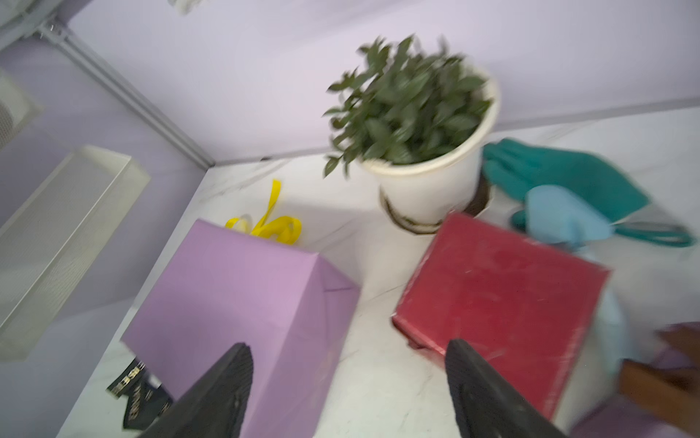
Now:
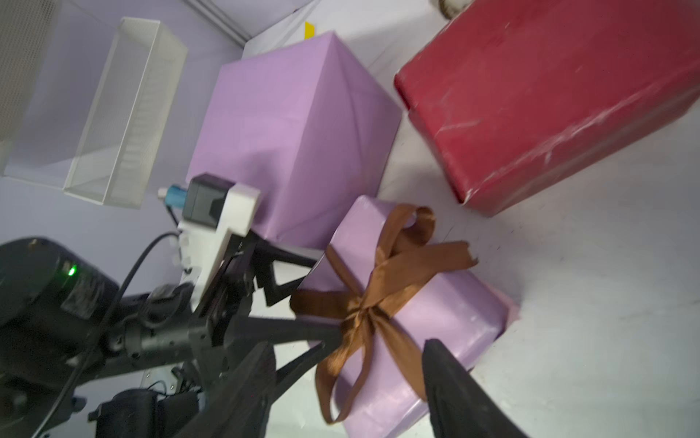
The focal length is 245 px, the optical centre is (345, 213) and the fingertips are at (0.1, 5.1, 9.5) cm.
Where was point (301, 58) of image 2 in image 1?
[284, 264]
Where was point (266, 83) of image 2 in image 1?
[248, 269]
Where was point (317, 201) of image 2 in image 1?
[288, 399]
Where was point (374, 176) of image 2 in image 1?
[336, 353]
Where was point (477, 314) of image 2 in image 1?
out of view
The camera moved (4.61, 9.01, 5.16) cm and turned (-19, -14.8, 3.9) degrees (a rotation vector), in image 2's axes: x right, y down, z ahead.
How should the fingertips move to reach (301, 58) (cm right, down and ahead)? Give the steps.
In image 1: (284, 264)
Lens distortion: small, but non-square pixels can throw off triangulation
Depth by eye ≈ 21.7 cm
Right of the camera ≈ -3.9 cm
Down from the camera ≈ -12.8 cm
Offset = (right, down, depth) - fingertips = (-3.9, -12.8, 21.7) - (0.1, 5.1, 9.5) = (-4.0, -17.9, 12.2) cm
If I closed now, would that point be between the fingertips? no
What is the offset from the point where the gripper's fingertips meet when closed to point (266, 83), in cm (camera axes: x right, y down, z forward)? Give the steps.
In image 1: (248, 269)
Lens distortion: small, but non-square pixels can throw off triangulation
Depth by eye ≈ 24.8 cm
Right of the camera ≈ -8.0 cm
Down from the camera ≈ -12.3 cm
Offset = (right, down, depth) - fingertips = (-8.0, -12.3, 24.8) - (0.1, 5.1, 9.5) = (-8.1, -17.4, 15.3) cm
If I closed now, would that point be between the fingertips? no
